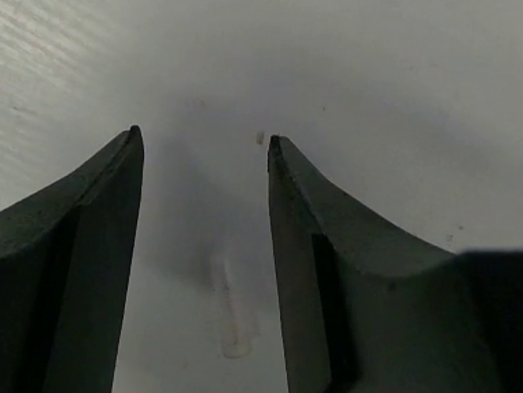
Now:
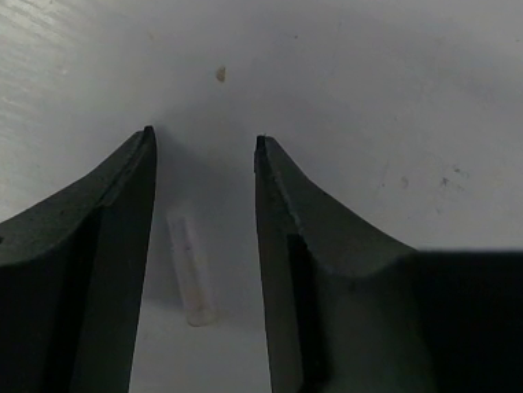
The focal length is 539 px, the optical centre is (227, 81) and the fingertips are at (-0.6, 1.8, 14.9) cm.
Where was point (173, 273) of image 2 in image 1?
[209, 311]
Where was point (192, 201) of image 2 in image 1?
[231, 247]
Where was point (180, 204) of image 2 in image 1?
[219, 250]
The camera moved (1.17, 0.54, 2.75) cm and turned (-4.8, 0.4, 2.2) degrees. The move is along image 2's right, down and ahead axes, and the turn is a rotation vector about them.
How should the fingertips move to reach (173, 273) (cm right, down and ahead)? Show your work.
Match in image 1: (209, 311)
Lens distortion: small
Corrected for the turn = (209, 311) rotated by (4.8, -0.4, -2.2) degrees = (214, 260)
Shift in x = 214 - 173 = 41 px
Pixels from centre = 214 - 227 = -13 px
Depth = (focal length · move right - pixels from centre · move ahead) / shift = (539 · 1.17 - (-13) · 2.75) / 41 = (630.63 - (-35.75)) / 41 = 666.38 / 41 = 16.3 cm
Right of the camera = (x - centre x) · depth / focal length = (173 - 227) · 16.3 / 539 = -1.6 cm
Down from the camera = (y - centre y) · depth / focal length = (273 - 81) · 16.3 / 539 = 5.8 cm
Offset = (right, down, depth) - fingertips = (-1.6, 5.8, 16.3) - (-0.6, 1.8, 14.9) = (-1.0, 4.0, 1.4) cm
If I closed now, would that point be between the fingertips? no
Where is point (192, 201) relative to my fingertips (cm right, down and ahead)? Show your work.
Match in image 1: (231, 247)
Lens distortion: small
Corrected for the turn = (231, 247) rotated by (4.8, -0.4, -2.2) degrees = (233, 199)
Shift in x = 233 - 192 = 41 px
Pixels from centre = 233 - 227 = 6 px
Depth = (focal length · move right - pixels from centre · move ahead) / shift = (539 · 1.17 - 6 · 2.75) / 41 = (630.63 - 16.5) / 41 = 614.13 / 41 = 15.0 cm
Right of the camera = (x - centre x) · depth / focal length = (192 - 227) · 15.0 / 539 = -1.0 cm
Down from the camera = (y - centre y) · depth / focal length = (201 - 81) · 15.0 / 539 = 3.3 cm
Offset = (right, down, depth) - fingertips = (-1.0, 3.3, 15.0) - (-0.6, 1.8, 14.9) = (-0.4, 1.5, 0.1) cm
If I closed now, would that point be between the fingertips? maybe
